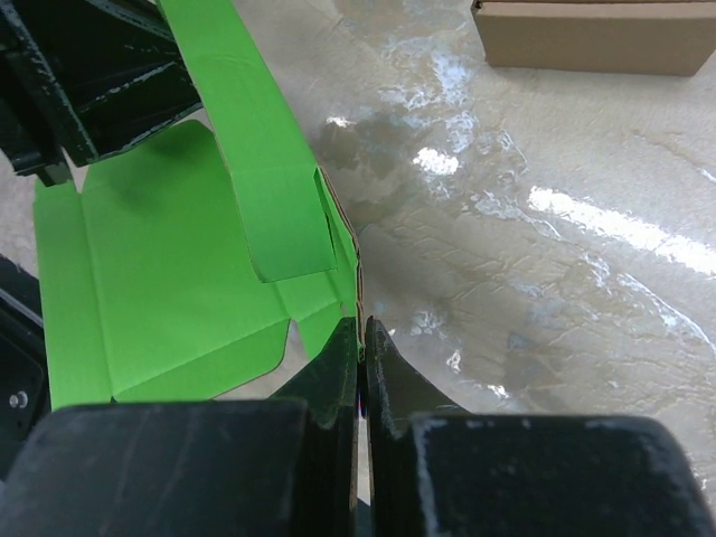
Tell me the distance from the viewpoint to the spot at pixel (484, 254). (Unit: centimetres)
22.7cm.
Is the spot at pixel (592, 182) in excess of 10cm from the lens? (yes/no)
yes
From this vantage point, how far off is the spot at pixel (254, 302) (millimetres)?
Around 187mm.
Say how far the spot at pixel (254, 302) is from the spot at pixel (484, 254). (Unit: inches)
The distance is about 4.6in.
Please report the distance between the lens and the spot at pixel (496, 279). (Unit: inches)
8.9in.
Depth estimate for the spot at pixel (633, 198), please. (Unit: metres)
The camera is 0.202m from the spot at pixel (633, 198).
